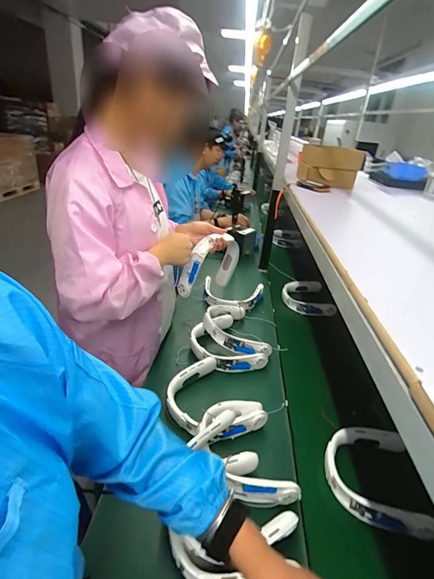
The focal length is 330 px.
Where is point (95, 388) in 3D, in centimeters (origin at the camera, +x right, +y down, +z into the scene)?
(-12.8, 10.5, 34.5)

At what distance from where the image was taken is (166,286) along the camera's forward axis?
3.098 feet

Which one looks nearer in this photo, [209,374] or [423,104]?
[209,374]

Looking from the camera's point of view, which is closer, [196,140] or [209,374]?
[196,140]

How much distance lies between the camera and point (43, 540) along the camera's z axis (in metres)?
0.242

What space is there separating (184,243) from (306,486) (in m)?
0.659

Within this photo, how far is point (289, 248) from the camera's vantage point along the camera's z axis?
201.9 centimetres

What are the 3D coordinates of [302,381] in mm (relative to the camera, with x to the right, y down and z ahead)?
(260, 277, 986)

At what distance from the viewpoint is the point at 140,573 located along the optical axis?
53.0 cm

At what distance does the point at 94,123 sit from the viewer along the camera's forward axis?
0.753 m

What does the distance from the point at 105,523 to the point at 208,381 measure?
43.0 cm

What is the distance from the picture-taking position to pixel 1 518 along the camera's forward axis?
0.705 feet

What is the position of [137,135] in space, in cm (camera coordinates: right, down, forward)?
(-19.6, -37.8, 80.1)

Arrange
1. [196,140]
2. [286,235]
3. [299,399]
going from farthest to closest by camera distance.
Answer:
[286,235] > [299,399] > [196,140]

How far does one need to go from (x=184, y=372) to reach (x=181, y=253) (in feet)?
1.075

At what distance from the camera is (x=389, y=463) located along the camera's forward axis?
2.431ft

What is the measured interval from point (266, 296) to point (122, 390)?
1136 mm

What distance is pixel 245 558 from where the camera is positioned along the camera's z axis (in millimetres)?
354

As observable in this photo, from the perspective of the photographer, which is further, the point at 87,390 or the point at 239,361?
the point at 239,361

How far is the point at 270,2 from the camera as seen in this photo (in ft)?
4.524

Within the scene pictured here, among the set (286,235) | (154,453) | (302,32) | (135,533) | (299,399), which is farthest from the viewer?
(286,235)

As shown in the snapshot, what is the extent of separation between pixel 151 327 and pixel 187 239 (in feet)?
0.871

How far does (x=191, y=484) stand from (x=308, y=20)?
1501mm
